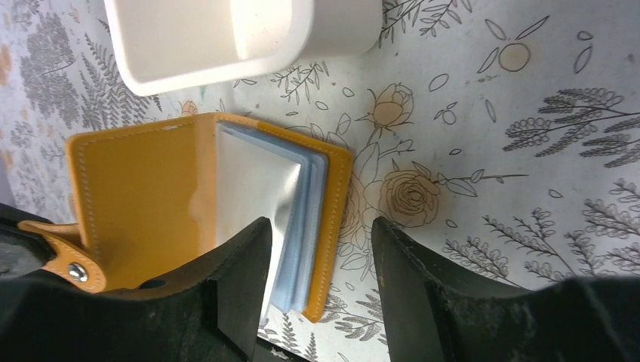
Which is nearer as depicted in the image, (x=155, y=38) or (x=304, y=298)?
(x=155, y=38)

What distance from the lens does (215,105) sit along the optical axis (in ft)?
0.648

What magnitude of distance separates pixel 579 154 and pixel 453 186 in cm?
4.2

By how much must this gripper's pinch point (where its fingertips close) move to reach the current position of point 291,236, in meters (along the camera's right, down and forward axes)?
(-0.015, 0.007, 0.013)

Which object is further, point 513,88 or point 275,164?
point 275,164

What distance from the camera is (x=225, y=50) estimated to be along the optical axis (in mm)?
164

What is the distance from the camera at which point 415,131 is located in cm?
13.3

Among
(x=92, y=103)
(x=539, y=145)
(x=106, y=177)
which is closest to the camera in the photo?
(x=539, y=145)

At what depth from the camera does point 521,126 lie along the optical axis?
0.112 metres

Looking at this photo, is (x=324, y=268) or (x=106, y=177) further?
(x=324, y=268)

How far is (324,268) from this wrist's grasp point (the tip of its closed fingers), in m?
0.034

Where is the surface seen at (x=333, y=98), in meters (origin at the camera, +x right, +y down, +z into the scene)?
(0.005, -0.040, 0.151)

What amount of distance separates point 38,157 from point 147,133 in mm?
385

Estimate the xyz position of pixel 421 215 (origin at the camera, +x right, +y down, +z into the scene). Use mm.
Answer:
(42, 13, 140)

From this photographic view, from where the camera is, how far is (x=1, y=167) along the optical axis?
520mm

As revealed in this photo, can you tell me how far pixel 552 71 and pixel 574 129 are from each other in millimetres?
20

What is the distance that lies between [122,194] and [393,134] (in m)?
0.121

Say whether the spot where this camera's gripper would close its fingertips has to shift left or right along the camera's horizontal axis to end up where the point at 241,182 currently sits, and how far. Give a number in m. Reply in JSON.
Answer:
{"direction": "left", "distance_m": 0.042}

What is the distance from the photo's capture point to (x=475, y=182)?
125mm

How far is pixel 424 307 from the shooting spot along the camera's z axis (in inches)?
2.86

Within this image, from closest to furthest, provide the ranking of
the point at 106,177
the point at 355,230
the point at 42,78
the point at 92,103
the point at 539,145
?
the point at 539,145
the point at 106,177
the point at 355,230
the point at 92,103
the point at 42,78

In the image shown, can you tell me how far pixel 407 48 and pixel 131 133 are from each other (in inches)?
4.75

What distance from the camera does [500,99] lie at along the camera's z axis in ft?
0.373

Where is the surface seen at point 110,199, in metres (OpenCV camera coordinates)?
(-0.091, 0.006, 0.139)

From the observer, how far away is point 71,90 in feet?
1.007

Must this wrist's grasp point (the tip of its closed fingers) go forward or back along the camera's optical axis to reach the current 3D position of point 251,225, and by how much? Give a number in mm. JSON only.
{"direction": "back", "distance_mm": 18}

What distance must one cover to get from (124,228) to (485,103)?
0.523 ft
